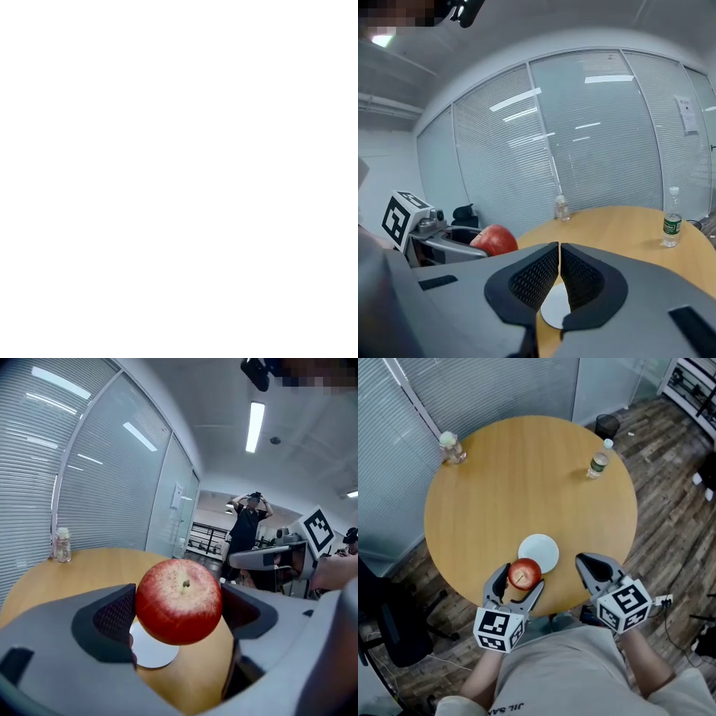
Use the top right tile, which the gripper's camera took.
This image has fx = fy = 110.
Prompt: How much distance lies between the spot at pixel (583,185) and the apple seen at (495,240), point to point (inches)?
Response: 36.0

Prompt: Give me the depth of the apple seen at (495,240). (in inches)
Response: 5.9

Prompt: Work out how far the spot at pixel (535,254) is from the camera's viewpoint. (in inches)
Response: 3.2

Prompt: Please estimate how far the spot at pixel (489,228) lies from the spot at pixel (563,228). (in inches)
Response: 23.8

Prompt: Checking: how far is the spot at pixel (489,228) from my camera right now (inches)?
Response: 6.7

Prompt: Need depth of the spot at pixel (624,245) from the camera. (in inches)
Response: 13.2

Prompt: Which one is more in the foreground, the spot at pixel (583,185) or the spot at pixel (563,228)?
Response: spot at pixel (563,228)

